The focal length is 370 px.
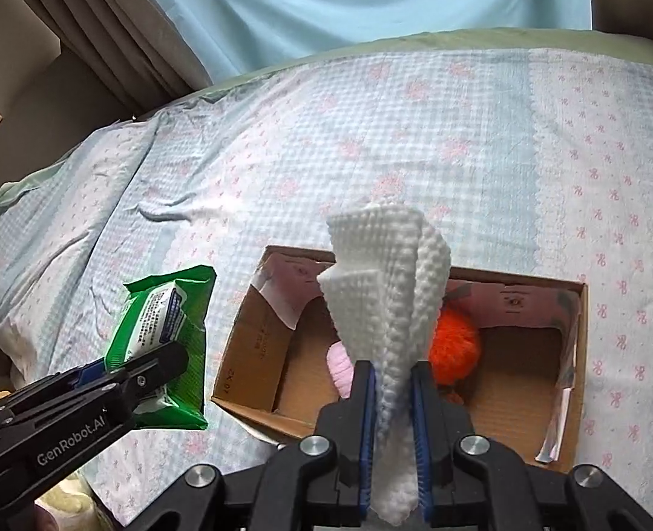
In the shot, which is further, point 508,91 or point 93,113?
point 93,113

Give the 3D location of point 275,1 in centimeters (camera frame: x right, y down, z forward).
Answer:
(-18.9, -79.0, 90.9)

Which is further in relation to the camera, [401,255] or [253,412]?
[253,412]

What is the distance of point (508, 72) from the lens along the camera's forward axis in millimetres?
505

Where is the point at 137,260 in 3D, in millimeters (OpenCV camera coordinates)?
(-397, -13, 704)

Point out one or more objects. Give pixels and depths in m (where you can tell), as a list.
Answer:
- orange pompom [456,338]: 0.303 m
- bed [509,137]: 0.449 m
- white dimpled cloth [395,301]: 0.116 m
- pink fuzzy ball [341,369]
- cardboard box [570,350]

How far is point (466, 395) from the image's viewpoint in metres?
0.324

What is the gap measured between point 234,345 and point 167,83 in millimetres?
1104

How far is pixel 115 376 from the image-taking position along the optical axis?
0.142 m

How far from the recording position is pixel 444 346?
0.302m

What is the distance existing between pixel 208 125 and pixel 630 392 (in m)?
0.948

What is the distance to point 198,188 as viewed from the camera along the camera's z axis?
0.712m

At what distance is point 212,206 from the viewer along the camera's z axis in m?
0.656

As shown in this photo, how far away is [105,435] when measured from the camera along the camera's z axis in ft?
0.365

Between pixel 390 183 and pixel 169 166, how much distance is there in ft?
1.979

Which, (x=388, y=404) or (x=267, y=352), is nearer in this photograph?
(x=388, y=404)

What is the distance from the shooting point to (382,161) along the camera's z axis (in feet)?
1.714

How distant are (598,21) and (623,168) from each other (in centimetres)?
46.2
